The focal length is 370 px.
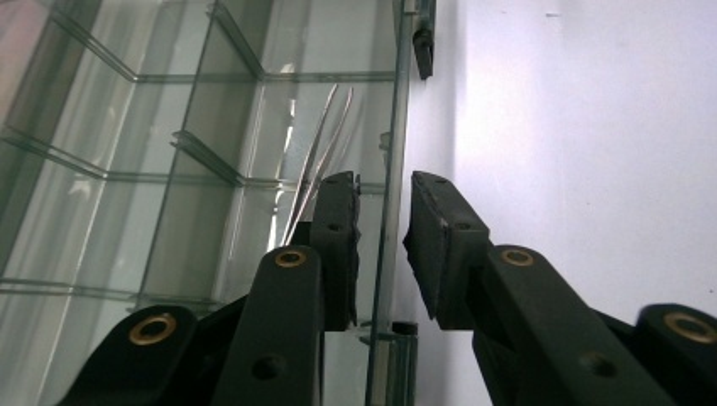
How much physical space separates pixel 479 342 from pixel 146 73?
7.10 inches

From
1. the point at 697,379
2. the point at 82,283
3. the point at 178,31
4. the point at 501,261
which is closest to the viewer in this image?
the point at 697,379

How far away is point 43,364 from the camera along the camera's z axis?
13.6cm

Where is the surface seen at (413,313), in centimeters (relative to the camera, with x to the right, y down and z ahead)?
(1.9, 3.7, 12.4)

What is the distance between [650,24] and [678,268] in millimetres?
94

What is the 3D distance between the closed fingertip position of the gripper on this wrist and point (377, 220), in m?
0.018

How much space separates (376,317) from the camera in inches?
3.06

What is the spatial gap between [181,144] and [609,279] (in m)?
0.142

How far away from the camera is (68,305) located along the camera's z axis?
143 mm

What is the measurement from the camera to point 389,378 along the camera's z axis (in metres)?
0.088

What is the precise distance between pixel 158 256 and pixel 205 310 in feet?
0.111

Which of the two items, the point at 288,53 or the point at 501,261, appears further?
the point at 288,53

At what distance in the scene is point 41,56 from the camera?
0.431 feet

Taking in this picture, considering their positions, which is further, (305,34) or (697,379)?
(305,34)

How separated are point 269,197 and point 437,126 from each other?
7.1 cm

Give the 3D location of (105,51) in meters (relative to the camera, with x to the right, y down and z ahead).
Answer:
(-0.107, -0.064, 0.154)

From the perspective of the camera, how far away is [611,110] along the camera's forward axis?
13.4 cm

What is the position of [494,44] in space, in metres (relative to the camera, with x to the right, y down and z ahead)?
(0.056, -0.064, 0.149)

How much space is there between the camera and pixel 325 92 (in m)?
0.154

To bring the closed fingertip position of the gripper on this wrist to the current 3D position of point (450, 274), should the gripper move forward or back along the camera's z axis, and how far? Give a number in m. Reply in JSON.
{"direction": "back", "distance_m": 0.034}

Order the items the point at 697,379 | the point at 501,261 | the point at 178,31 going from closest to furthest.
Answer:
the point at 697,379
the point at 501,261
the point at 178,31

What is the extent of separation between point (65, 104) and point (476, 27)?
6.56 inches

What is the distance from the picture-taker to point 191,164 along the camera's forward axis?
0.383 ft

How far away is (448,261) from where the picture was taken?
7.7cm

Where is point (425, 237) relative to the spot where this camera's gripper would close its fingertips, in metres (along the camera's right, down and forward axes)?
(0.006, 0.006, -0.024)

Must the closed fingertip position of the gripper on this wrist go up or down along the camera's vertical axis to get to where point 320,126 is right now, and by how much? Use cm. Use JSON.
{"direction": "up", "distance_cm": 3.3}

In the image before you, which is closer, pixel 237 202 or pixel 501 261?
pixel 501 261
